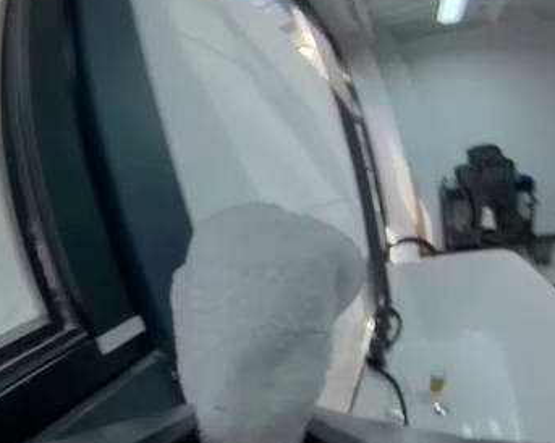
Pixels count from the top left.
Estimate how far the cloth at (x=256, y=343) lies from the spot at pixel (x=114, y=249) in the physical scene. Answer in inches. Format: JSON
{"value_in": 4.0}

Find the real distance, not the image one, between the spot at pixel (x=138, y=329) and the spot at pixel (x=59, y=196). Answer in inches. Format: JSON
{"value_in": 3.4}

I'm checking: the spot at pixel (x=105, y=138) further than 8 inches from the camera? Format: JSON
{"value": false}

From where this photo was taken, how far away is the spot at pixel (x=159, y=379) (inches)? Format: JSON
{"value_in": 4.7}

